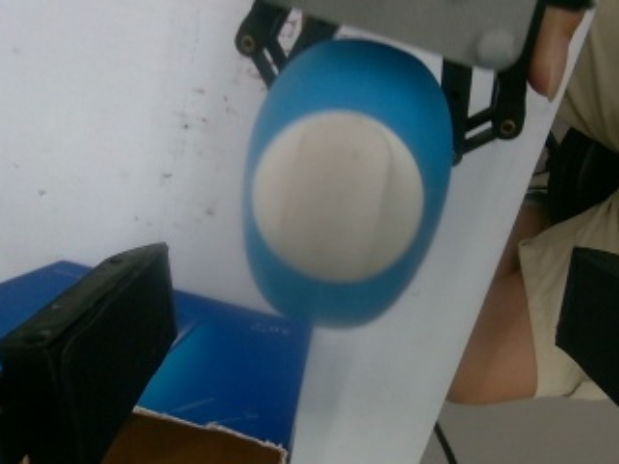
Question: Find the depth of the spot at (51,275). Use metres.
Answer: 0.364

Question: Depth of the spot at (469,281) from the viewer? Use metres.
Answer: 0.377

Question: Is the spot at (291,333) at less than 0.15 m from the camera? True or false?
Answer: false

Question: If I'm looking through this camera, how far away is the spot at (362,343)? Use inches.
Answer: 15.7

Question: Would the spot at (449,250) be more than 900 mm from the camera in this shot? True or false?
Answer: false

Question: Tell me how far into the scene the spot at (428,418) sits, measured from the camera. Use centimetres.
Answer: 41.5

